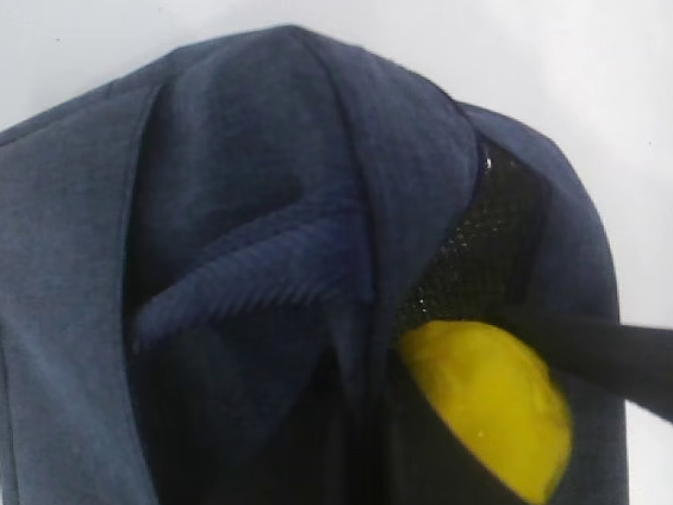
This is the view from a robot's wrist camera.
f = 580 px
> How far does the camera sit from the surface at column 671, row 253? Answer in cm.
49 cm
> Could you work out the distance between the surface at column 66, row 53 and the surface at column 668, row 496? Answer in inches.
20 in
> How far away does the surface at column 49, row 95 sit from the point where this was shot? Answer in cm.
27 cm
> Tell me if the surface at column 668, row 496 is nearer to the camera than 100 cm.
Yes
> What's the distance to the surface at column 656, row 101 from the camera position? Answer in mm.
490 mm
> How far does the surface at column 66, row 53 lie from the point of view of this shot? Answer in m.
0.27 m
